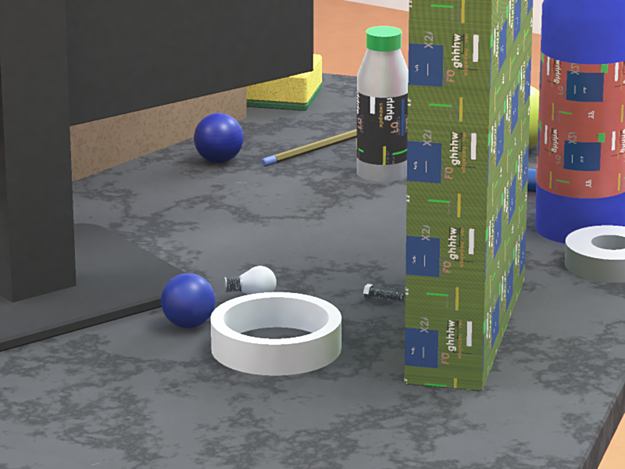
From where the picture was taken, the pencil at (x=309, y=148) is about 2.20 m away.
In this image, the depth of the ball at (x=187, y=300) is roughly 1.82 m.
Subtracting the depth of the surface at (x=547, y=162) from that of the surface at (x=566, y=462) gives -0.35 m.
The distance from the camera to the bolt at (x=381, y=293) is 1.89 m.
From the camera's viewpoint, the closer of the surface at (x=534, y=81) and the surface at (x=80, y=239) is the surface at (x=80, y=239).
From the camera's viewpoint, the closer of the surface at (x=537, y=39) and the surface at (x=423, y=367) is the surface at (x=423, y=367).
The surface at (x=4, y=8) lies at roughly 1.79 m from the camera.
